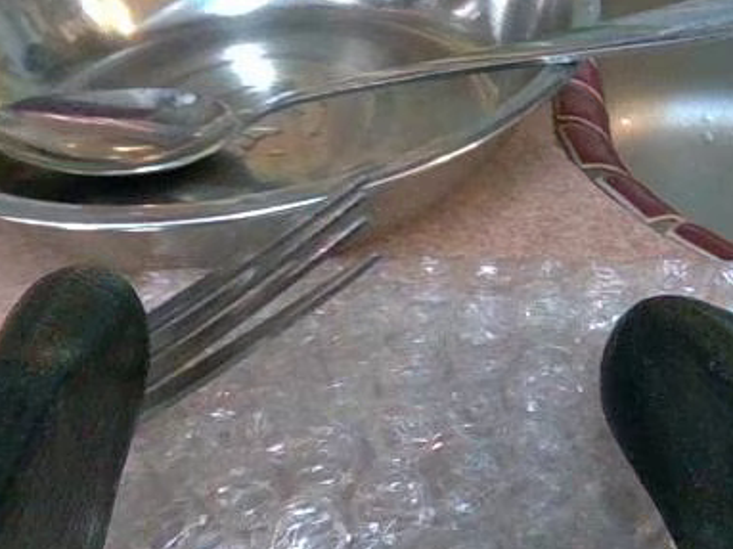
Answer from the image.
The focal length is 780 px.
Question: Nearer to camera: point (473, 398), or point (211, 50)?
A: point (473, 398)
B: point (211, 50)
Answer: A

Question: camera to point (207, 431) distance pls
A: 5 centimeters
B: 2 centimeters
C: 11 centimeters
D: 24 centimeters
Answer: C

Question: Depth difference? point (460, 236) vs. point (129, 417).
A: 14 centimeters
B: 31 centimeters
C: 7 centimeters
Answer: C

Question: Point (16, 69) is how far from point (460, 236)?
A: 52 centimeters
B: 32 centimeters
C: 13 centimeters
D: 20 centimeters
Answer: C

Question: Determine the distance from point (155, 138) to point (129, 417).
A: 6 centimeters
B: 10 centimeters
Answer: B

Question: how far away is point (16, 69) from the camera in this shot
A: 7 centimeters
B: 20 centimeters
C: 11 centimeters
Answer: B

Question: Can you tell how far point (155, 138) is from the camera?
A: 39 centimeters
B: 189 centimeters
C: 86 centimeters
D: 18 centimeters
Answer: D

